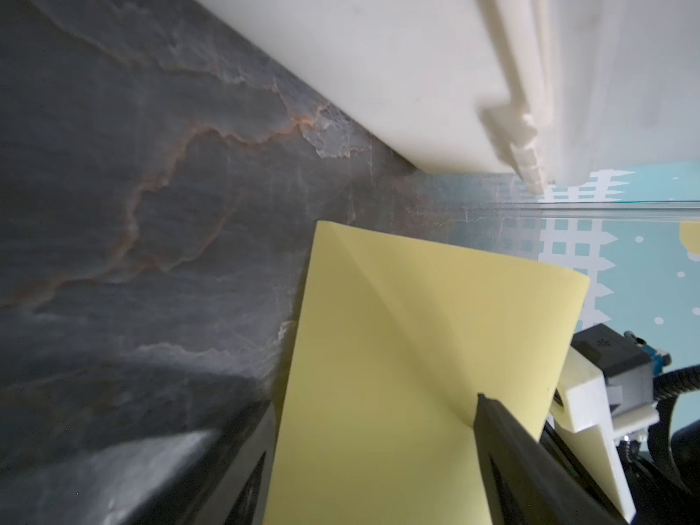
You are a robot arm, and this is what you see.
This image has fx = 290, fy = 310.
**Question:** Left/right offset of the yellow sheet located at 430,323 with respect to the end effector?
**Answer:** To line the gripper up with the yellow sheet located at 430,323, it needs to move 2.0 centimetres right.

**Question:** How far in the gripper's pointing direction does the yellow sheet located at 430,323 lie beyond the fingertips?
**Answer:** The axial distance from the jaws to the yellow sheet located at 430,323 is 1.5 centimetres.

